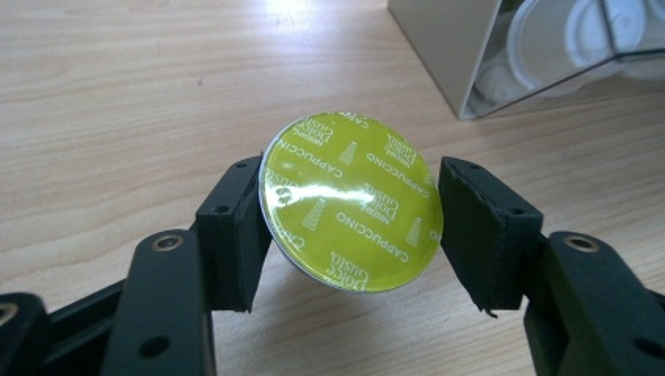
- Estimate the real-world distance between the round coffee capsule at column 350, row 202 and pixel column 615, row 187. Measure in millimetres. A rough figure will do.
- 190 millimetres.
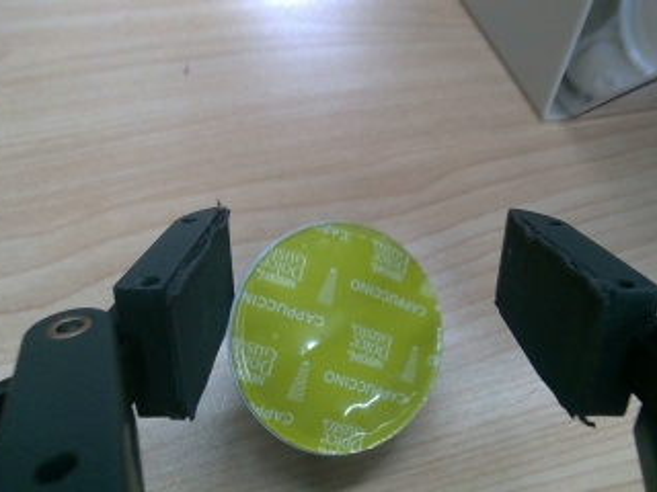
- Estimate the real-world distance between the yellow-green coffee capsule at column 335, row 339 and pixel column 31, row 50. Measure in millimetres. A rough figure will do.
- 195 millimetres.
